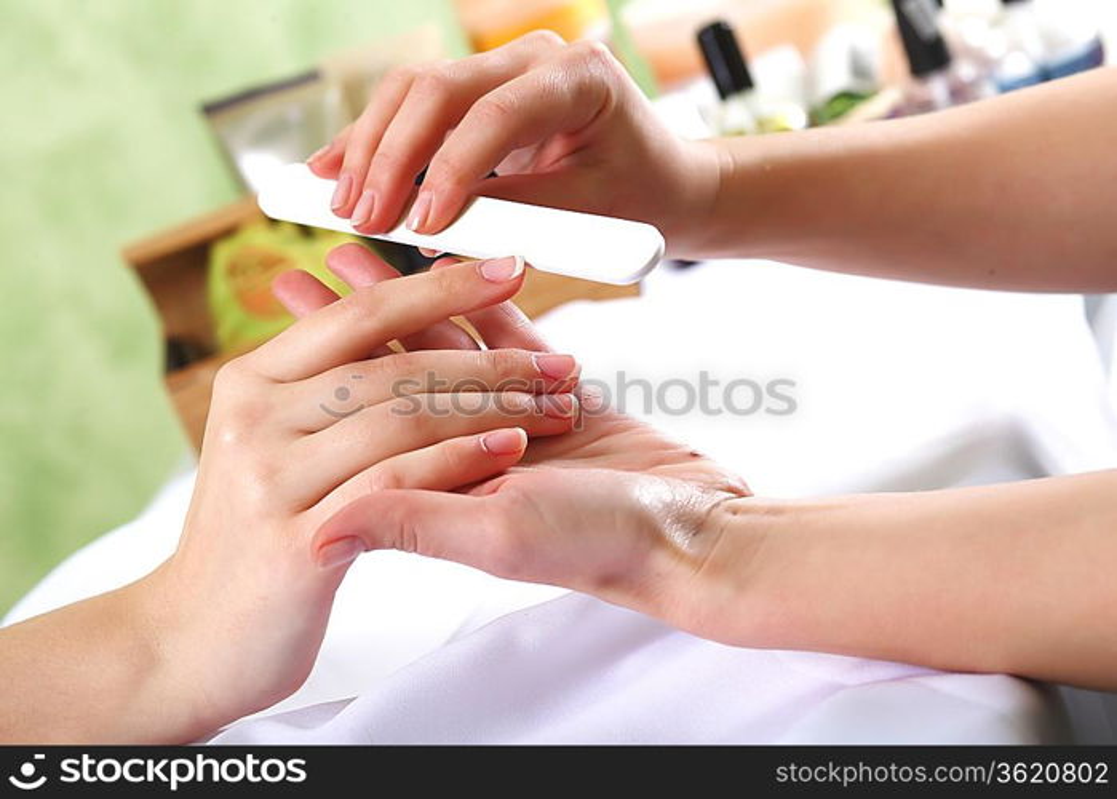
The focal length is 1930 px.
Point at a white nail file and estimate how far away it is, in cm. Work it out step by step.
Position in the image: (489, 230)
Opposite edges: (259, 195), (662, 256)
Apparent size = sqrt((662 - 259)^2 + (256 - 195)^2) = 408 px
Actual size ≈ 15.5 cm
Depth = focal length * actual size / apparent size = 1930 * 15.5 / 408 = 73.3 cm
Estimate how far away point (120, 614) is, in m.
0.777
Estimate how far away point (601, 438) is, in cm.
76.8
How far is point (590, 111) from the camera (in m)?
0.835
